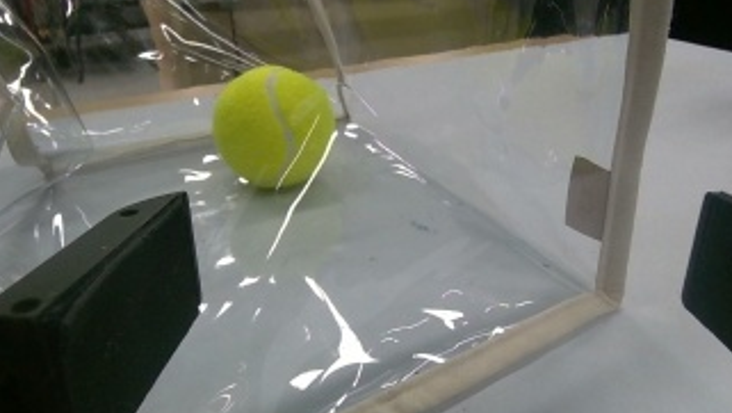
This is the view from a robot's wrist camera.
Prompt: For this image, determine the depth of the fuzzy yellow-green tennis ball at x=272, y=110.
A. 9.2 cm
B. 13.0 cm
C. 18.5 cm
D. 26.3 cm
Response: D

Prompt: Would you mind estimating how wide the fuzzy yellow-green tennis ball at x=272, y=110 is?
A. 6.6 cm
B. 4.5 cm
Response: A

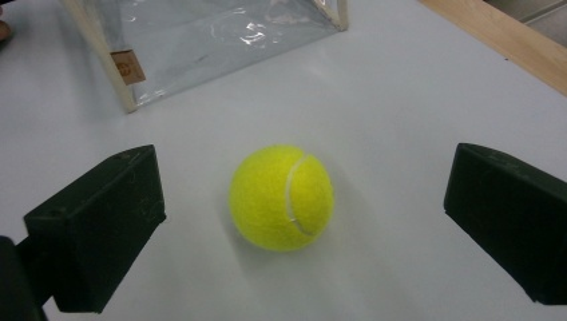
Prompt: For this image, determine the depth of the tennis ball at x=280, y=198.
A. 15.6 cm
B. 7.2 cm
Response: A

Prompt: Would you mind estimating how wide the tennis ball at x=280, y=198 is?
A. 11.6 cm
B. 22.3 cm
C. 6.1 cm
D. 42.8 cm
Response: C

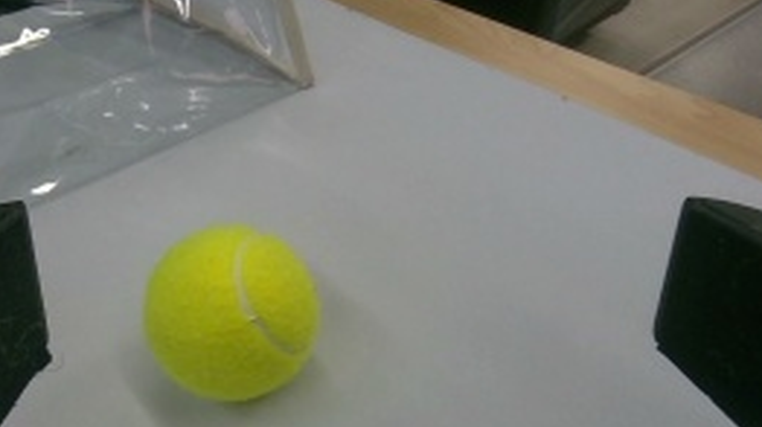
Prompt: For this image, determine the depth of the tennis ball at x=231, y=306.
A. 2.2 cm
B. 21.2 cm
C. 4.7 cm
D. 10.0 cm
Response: B

